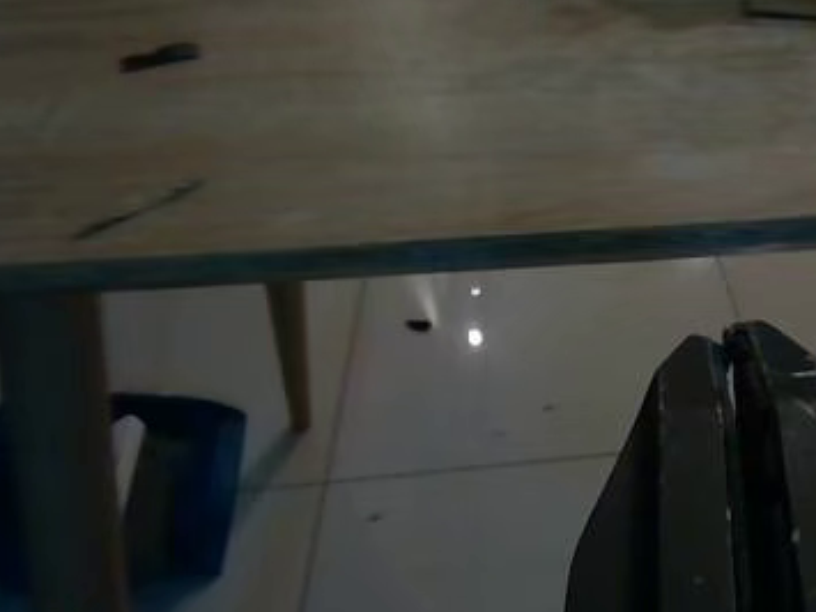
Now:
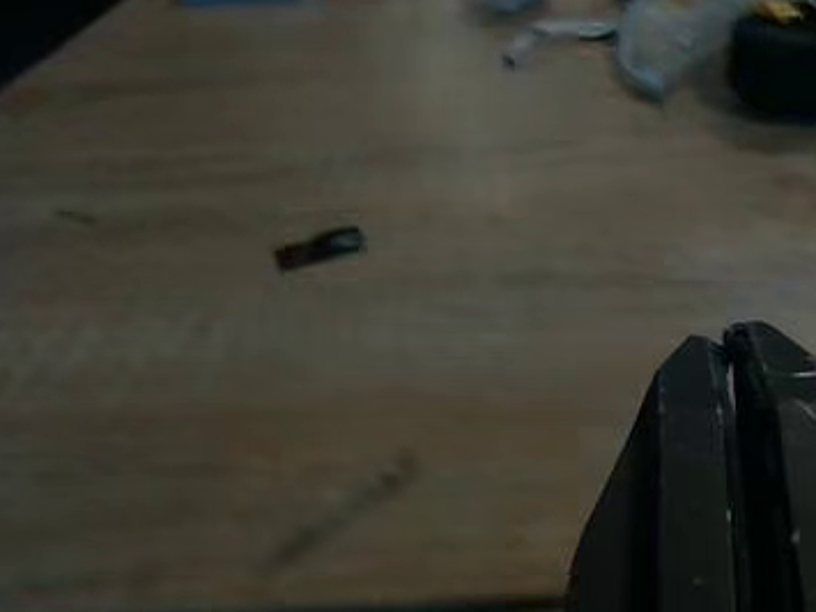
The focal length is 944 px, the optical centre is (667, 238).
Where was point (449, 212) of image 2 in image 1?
[278, 33]
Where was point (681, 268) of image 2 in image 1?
[456, 67]
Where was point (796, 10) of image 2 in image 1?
out of view
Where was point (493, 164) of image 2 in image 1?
[324, 1]
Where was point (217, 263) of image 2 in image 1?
[78, 67]
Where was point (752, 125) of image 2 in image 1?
out of view
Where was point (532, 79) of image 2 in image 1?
out of view
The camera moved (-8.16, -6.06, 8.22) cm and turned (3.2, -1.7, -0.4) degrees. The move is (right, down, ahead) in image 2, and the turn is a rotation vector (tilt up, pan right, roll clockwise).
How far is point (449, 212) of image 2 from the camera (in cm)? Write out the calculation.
In image 1: (278, 33)
Lens distortion: small
Without the rotation = (278, 33) rotated by (-3.2, 1.7, 0.4) degrees = (315, 87)
Parallax in x = 315 - 449 = -134 px
Pixels from centre = 315 - 667 = -352 px
Depth = (focal length * move right - pixels from centre * move ahead) / parallax = (944 * (-8.16) - (-352) * 8.22) / (-134) = (-7703.04 - (-2893.44)) / (-134) = -4809.6 / (-134) = 35.9 cm
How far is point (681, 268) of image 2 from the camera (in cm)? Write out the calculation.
In image 1: (456, 67)
Lens distortion: small
Without the rotation = (456, 67) rotated by (-3.2, 1.7, 0.4) degrees = (488, 120)
Parallax in x = 488 - 681 = -193 px
Pixels from centre = 488 - 667 = -179 px
Depth = (focal length * move right - pixels from centre * move ahead) / parallax = (944 * (-8.16) - (-179) * 8.22) / (-193) = (-7703.04 - (-1471.38)) / (-193) = -6231.66 / (-193) = 32.3 cm
